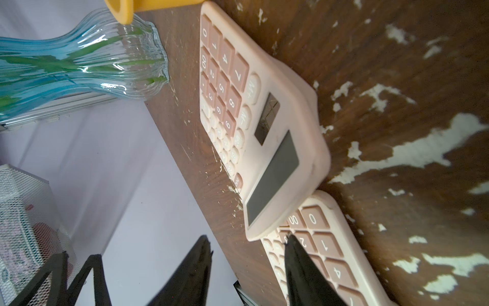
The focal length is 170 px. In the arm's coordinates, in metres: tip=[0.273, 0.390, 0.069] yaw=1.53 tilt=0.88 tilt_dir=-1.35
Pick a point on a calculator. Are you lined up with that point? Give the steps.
Calculator: pixel (260, 118)
Going straight down, the gripper lands at: (268, 226)
Error right in the picture ≈ -0.031 m
Error up in the picture ≈ 0.049 m
Picture right, in the arm's axes = (cos(yaw), sin(yaw)) = (cos(1.53), sin(1.53)) = (0.041, 0.999)
Picture up, in the arm's axes = (-sin(yaw), cos(yaw)) = (-0.999, 0.041)
Move = error right * picture right + error up * picture up = -0.031 * (0.041, 0.999) + 0.049 * (-0.999, 0.041) = (-0.050, -0.029) m
Target = tip + move = (0.273, 0.390) + (-0.050, -0.029) = (0.223, 0.361) m
Distance to move = sqrt((-0.050)^2 + (-0.029)^2) = 0.058 m
Lined up (within 0.02 m)? 0.058 >= 0.02, so no
